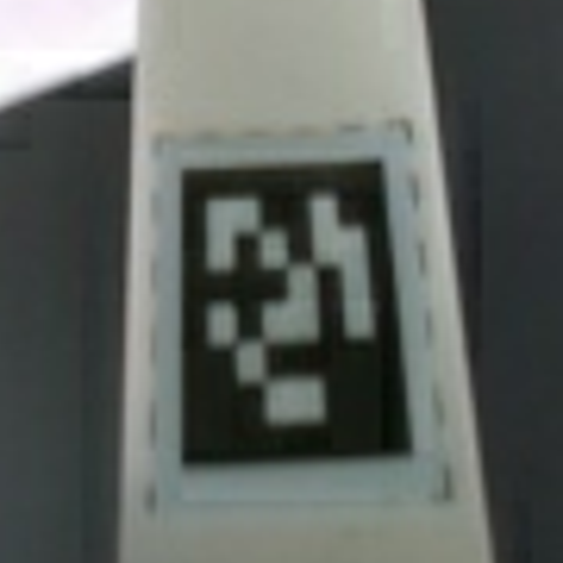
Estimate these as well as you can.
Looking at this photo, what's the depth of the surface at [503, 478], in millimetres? 312 millimetres.
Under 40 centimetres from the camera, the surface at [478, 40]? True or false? True.
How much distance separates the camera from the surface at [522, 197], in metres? Around 0.266 metres.
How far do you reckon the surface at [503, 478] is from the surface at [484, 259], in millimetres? ~55 millimetres
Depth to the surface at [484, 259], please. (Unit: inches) Around 10.8 inches.
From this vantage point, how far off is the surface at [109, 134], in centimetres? That's 24.7 centimetres.
